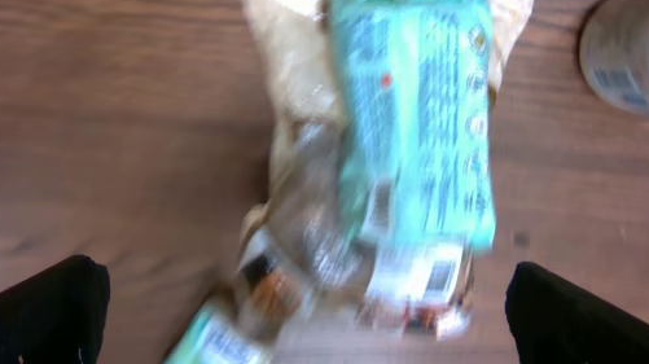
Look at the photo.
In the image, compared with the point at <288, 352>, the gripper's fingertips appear higher.
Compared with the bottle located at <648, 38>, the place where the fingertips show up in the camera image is lower.
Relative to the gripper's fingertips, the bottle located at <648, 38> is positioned 142 mm right, 32 mm up and 99 mm forward.
